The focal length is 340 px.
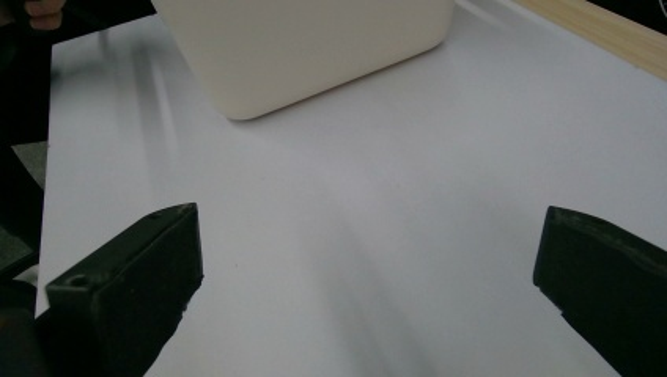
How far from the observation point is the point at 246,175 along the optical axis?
0.894ft

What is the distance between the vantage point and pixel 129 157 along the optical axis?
30.1cm

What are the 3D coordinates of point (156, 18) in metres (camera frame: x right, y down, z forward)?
(-0.235, -0.230, 0.453)

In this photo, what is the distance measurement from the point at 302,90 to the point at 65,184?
22.1cm

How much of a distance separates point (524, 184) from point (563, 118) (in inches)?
3.09

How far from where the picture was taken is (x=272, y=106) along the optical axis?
0.298m

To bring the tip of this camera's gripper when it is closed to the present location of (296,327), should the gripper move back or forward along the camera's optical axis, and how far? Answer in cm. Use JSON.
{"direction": "forward", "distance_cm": 8.6}

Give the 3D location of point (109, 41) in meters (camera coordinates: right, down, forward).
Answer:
(-0.282, -0.188, 0.429)

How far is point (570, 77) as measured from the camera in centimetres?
29.4

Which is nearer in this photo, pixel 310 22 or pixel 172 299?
pixel 172 299

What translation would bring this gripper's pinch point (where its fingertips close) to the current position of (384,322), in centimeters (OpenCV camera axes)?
(2.1, 6.7, 8.1)

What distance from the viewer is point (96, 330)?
0.181 ft

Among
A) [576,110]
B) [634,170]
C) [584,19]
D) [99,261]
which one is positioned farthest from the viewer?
[584,19]

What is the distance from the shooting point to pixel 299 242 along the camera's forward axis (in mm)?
231

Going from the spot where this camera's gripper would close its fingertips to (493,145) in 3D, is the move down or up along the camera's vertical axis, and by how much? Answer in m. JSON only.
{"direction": "up", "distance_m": 0.042}

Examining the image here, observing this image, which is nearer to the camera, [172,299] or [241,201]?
[172,299]

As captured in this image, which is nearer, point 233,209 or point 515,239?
point 515,239

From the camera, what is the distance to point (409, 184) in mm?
248

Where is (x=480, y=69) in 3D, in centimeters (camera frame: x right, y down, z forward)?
(13.7, -11.1, 31.3)

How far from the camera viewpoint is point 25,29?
34.0cm

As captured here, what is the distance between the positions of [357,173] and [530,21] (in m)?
0.262

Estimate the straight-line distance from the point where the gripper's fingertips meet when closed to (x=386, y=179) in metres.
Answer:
0.145

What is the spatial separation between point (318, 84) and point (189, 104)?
0.440 feet

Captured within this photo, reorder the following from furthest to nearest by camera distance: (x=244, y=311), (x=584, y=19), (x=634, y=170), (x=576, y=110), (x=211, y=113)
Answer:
(x=584, y=19) → (x=211, y=113) → (x=576, y=110) → (x=634, y=170) → (x=244, y=311)

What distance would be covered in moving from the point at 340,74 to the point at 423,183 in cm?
12.7

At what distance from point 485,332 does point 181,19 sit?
0.264 metres

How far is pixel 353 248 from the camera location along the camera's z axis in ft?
0.732
